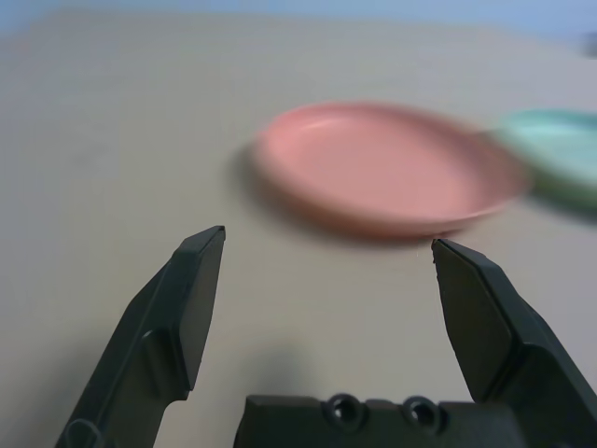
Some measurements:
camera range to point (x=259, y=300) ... 199 millimeters
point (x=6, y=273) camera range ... 199 millimeters
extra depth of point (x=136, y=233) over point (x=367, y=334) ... 42 millimeters
